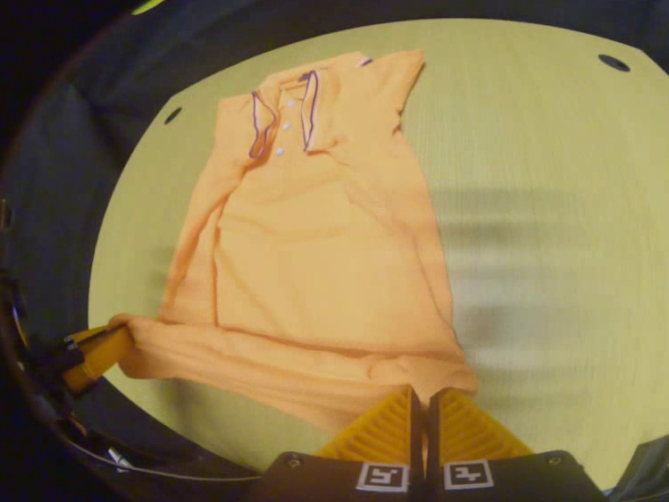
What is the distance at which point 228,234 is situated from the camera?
290 mm

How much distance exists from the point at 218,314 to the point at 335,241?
0.145 meters

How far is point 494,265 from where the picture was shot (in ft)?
0.604

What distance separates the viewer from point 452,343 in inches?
6.95

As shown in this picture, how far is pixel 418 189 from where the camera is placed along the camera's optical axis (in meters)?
0.226

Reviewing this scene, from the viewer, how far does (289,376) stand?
20.7cm

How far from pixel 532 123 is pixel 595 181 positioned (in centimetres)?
9.2

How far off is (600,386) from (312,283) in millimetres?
248

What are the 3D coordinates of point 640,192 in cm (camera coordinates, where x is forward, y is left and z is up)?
(14.0, -26.2, 6.9)

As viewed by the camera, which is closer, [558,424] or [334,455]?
[334,455]

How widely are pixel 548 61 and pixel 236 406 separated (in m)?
0.611

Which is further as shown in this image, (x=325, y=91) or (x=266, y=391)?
(x=325, y=91)

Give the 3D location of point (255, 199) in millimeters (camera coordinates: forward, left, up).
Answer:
(294, 87, 60)

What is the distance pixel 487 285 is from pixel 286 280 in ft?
0.532

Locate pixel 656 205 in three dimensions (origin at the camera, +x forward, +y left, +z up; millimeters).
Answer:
(129, -275, 55)

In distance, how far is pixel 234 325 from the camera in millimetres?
253

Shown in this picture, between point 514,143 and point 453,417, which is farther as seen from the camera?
point 514,143

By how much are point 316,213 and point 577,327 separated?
237 mm

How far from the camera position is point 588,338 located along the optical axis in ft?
0.445

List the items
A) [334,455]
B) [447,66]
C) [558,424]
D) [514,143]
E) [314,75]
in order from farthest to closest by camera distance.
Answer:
[314,75] → [447,66] → [514,143] → [558,424] → [334,455]

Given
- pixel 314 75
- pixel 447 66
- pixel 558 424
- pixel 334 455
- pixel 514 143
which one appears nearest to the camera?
pixel 334 455

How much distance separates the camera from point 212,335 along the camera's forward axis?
252 mm

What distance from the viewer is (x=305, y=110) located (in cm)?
31.6
